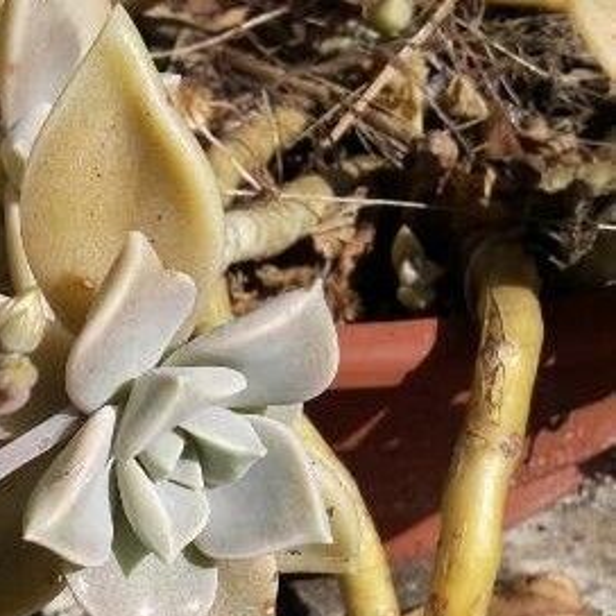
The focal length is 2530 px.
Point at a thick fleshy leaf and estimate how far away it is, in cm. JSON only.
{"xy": [116, 177], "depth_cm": 28.7}
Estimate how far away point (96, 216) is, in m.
0.289
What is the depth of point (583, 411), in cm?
36.6
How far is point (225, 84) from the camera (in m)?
0.365
